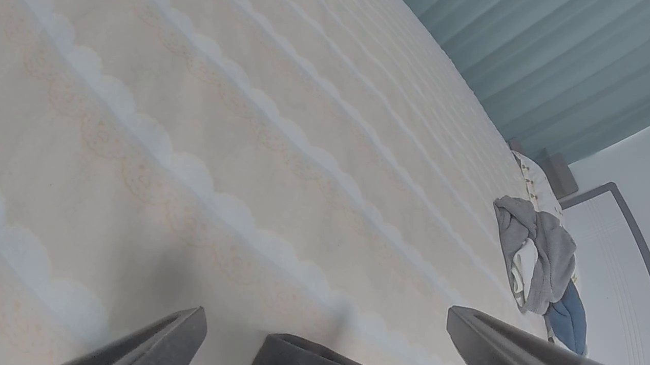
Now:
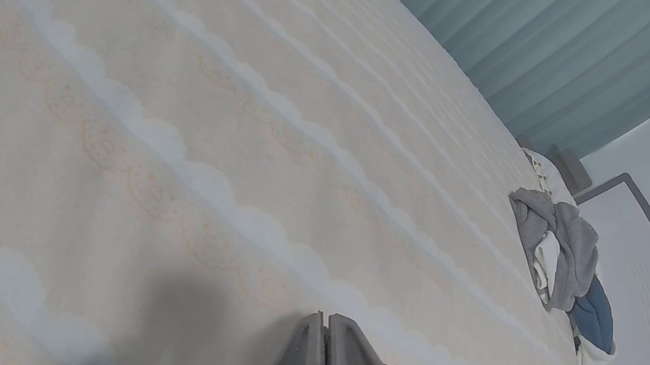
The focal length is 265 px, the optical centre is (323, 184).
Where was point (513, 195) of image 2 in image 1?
[498, 203]
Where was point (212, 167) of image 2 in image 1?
[235, 196]
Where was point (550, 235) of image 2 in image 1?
[529, 243]
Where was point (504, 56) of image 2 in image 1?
[501, 60]
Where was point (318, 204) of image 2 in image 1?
[322, 225]
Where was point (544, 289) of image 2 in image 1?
[520, 293]
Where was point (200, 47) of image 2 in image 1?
[218, 75]
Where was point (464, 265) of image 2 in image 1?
[444, 273]
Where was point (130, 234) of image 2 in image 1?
[172, 260]
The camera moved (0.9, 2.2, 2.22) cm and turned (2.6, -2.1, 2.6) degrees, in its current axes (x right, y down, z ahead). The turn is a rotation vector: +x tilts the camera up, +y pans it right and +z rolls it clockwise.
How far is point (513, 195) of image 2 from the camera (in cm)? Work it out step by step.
Match in image 1: (498, 203)
Lens distortion: too large to triangulate
Estimated depth ~ 44.3 cm
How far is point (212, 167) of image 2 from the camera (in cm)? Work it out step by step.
Match in image 1: (235, 196)
Lens distortion: small
Corrected for the turn = (235, 196) rotated by (-2.6, 2.1, -2.6) degrees = (246, 212)
Disparity in y = 212 - 167 = 45 px
Pixels from centre = 212 - 184 = 28 px
Depth = (focal length * move down - pixels from centre * move ahead) / disparity = (265 * 2.2 - 28 * 2.22) / 45 = (583 - 62.16) / 45 = 520.84 / 45 = 11.6 cm
